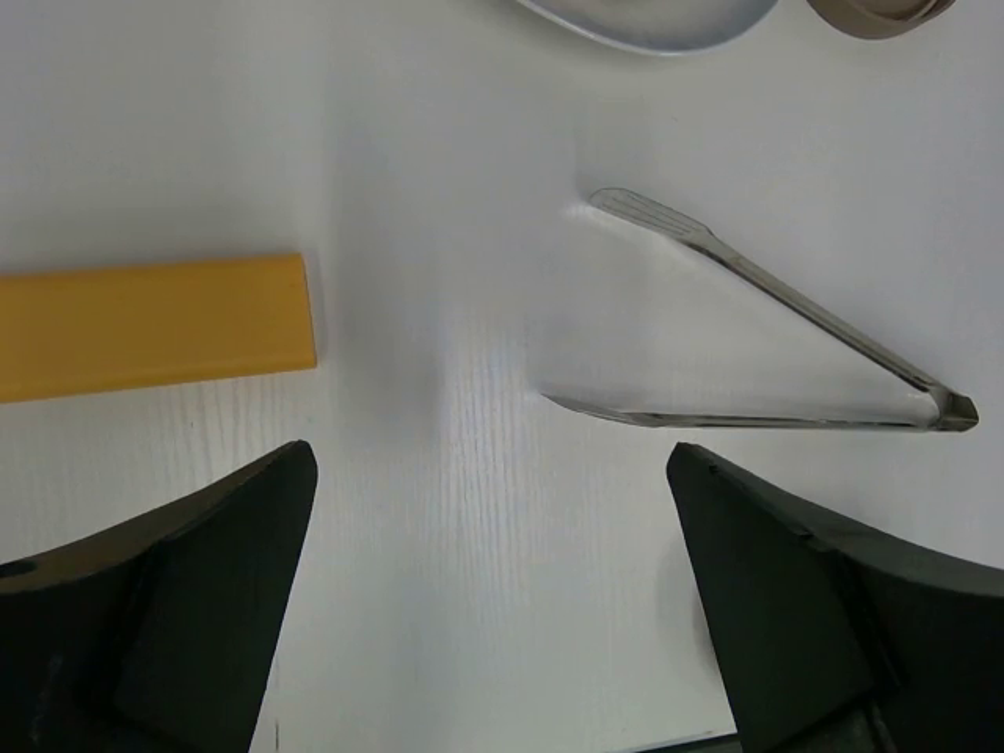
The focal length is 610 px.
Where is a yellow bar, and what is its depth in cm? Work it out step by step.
Position in the image: (123, 328)
Edge pixels: (148, 265), (158, 385)
Apparent span = sqrt((158 - 148)**2 + (385 - 265)**2) = 120 px
Actual span ~ 4.9 cm
Depth = focal length * actual span / apparent span = 610 * 4.9 / 120 = 24.9 cm
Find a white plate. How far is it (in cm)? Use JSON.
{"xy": [650, 27], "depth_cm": 29.8}
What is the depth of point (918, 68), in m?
0.359
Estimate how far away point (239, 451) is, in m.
0.282
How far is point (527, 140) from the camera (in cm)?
30.6
